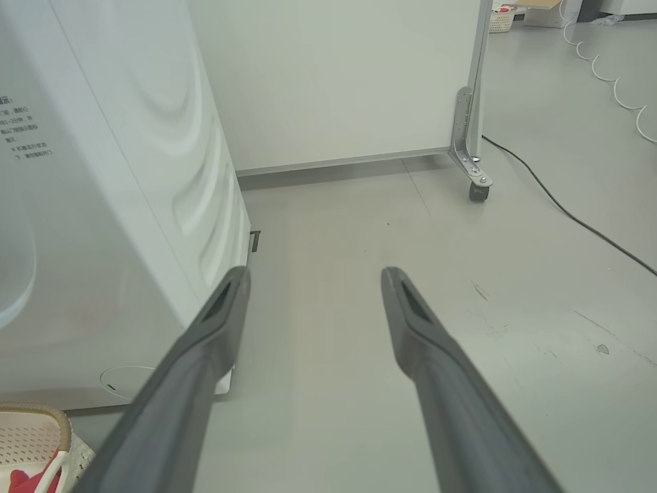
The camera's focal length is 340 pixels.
Which object has the greater depth, the spot at (37,94) or the spot at (549,145)?
(1) the spot at (549,145)
(2) the spot at (37,94)
Answer: 1
Camera distance of the spot at (623,210)?
(1) 81.6cm
(2) 153.3cm
(3) 542.0cm
(4) 288.3cm
Answer: 1
What depth does the camera see the spot at (208,100) at?
(1) 60.7cm
(2) 122.0cm
Answer: 1
Tell me the distance between the camera and the spot at (256,316).
(1) 21.4cm
(2) 111.9cm
(3) 37.2cm
(4) 64.5cm
Answer: 4
What distance separates the spot at (508,57) from the camera?
(1) 197.0cm
(2) 138.4cm
(3) 97.3cm
(4) 68.4cm
Answer: 1
